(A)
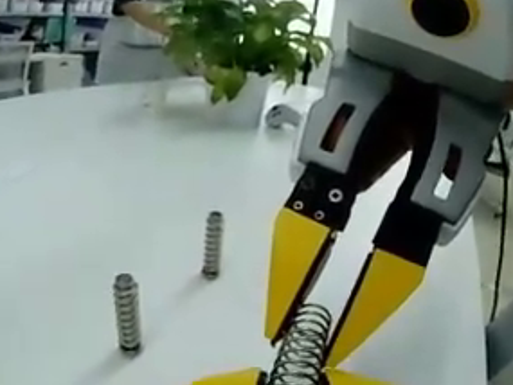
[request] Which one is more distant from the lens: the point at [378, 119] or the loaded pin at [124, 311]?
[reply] loaded pin at [124, 311]
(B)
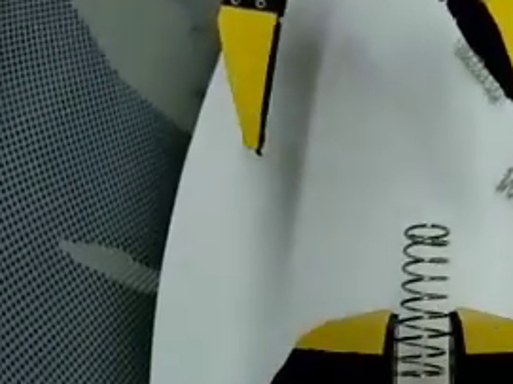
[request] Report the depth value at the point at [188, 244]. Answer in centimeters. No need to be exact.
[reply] 23
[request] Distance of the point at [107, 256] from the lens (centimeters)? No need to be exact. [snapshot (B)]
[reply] 23
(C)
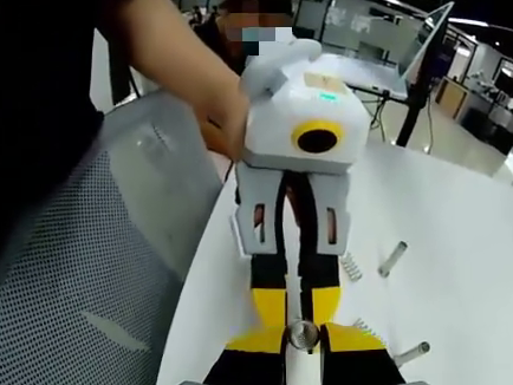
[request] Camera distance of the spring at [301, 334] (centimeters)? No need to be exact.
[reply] 11
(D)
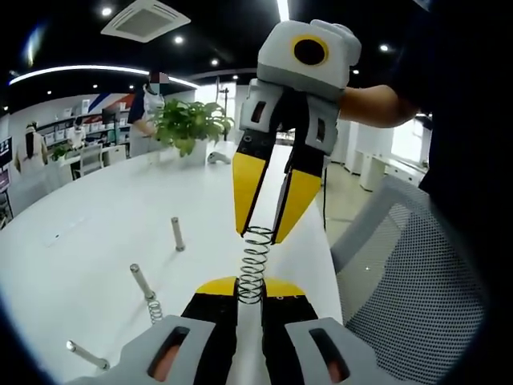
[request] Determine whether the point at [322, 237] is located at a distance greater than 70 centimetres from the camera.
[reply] no
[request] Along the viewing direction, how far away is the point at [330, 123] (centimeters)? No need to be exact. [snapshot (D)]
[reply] 12
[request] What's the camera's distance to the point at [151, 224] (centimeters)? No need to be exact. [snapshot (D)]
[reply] 30
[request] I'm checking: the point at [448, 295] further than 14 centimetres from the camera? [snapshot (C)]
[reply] yes
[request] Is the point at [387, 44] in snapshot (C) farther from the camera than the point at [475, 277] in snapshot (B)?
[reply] yes
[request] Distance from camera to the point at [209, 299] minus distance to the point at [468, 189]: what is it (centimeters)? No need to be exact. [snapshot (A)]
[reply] 15
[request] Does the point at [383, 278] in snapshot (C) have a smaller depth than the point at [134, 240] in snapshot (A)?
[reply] yes
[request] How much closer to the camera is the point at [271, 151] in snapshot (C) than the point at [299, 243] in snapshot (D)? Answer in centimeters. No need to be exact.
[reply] 14
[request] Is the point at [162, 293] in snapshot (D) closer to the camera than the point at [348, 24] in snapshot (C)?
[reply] yes
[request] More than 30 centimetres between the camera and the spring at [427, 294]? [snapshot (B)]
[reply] no
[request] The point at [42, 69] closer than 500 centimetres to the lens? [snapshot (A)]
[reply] yes
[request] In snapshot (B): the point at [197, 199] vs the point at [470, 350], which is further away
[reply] point at [197, 199]
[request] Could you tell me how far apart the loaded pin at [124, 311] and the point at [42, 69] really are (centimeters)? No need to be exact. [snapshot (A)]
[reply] 297
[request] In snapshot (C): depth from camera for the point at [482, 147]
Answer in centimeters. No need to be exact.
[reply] 310
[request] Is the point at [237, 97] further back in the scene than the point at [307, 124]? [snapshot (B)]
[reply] no
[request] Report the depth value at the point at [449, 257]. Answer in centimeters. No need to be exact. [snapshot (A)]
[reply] 38
